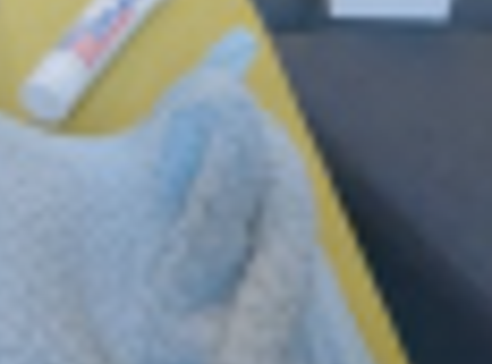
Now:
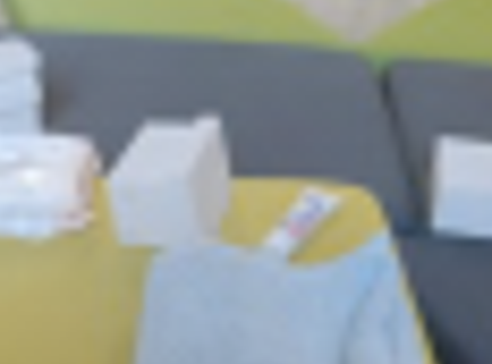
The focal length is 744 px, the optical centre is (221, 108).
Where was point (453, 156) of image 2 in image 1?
out of view
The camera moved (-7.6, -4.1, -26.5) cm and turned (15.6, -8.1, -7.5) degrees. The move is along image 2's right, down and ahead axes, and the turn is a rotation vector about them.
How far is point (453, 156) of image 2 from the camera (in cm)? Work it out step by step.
Match in image 1: out of view, so can't triangulate
Depth by eye ≈ 74.9 cm
